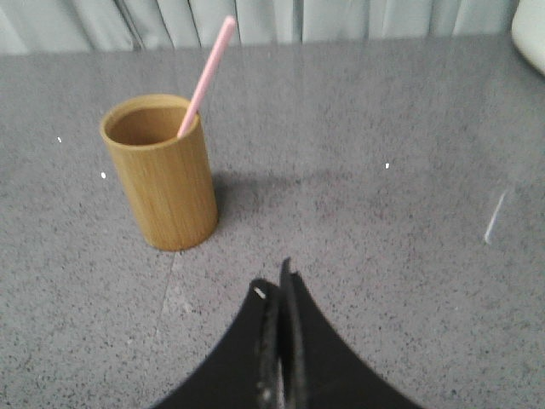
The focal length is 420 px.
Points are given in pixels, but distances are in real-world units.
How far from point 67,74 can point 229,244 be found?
467mm

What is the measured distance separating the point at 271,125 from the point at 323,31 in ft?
0.85

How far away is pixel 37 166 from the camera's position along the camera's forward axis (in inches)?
20.66

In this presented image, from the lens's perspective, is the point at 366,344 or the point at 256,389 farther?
the point at 366,344

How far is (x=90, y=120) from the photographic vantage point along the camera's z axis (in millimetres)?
591

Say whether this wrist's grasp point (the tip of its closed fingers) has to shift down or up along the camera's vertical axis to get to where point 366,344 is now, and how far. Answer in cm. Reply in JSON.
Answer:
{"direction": "down", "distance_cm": 8.9}

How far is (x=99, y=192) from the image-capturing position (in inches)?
19.05

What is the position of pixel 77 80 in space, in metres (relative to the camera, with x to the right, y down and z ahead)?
(-0.307, -0.182, 0.676)

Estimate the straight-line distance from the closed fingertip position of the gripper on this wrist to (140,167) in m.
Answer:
0.25

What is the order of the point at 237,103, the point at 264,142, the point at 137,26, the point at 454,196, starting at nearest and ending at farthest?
the point at 454,196, the point at 264,142, the point at 237,103, the point at 137,26

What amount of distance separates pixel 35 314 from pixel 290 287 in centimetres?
35.5

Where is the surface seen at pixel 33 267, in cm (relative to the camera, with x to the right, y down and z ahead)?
(-23.0, 7.1, 41.3)

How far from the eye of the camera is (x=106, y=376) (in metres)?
0.33

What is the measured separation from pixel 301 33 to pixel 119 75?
1.023 ft

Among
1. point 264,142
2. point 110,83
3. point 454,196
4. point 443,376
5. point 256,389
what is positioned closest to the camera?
point 256,389

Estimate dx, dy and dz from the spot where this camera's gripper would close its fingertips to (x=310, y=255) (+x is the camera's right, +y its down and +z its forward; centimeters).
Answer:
(3.6, 2.6, 28.8)

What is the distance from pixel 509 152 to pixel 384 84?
0.20m

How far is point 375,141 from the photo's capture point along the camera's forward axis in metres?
0.52

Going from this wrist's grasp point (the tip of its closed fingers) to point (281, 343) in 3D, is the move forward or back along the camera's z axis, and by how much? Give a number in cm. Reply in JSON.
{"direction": "back", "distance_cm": 1.9}

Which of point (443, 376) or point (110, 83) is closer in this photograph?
point (443, 376)

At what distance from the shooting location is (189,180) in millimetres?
365

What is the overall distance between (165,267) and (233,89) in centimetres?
32.4

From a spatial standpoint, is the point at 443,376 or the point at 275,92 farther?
the point at 275,92

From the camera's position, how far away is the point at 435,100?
57.8 centimetres

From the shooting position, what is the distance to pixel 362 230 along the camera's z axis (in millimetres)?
423

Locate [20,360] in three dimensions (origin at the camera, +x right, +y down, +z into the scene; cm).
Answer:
(-20.5, 13.6, 34.6)

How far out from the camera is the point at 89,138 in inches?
22.11
